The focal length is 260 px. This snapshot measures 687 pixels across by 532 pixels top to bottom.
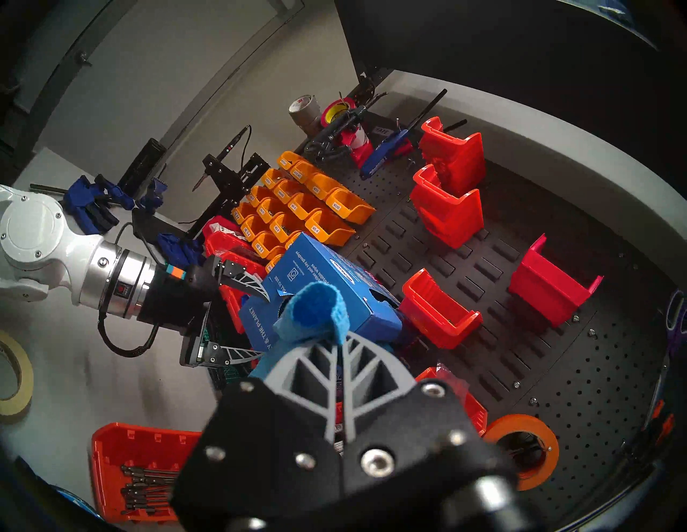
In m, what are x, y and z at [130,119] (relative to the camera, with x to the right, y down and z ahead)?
(-1.544, -1.067, 1.633)

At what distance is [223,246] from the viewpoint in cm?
69.0

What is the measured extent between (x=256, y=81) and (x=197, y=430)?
2107 millimetres

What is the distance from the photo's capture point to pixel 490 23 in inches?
16.46

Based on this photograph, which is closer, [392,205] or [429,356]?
[429,356]

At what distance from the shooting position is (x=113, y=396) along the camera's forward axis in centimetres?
29.6

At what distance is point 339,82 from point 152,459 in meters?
1.489

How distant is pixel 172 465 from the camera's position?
275 mm

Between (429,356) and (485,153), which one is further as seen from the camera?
(485,153)

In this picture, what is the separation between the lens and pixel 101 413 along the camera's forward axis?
0.859 feet

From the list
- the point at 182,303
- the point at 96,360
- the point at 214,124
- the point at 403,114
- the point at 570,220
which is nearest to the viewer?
the point at 182,303

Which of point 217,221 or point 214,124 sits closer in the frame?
point 217,221

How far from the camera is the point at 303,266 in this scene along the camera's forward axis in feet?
1.253

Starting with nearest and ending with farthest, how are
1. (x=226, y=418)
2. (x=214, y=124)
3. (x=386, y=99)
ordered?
1. (x=226, y=418)
2. (x=386, y=99)
3. (x=214, y=124)

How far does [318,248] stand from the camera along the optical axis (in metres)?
0.395

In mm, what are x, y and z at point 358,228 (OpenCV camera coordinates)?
(52, -90, 670)

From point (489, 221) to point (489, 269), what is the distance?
0.107m

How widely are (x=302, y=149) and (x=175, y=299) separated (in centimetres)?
79.1

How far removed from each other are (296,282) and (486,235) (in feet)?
1.284

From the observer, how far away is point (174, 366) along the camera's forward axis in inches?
16.86

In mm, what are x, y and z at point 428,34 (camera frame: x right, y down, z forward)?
(234, -596, 579)

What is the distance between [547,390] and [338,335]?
46.8cm

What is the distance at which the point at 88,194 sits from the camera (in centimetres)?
50.0
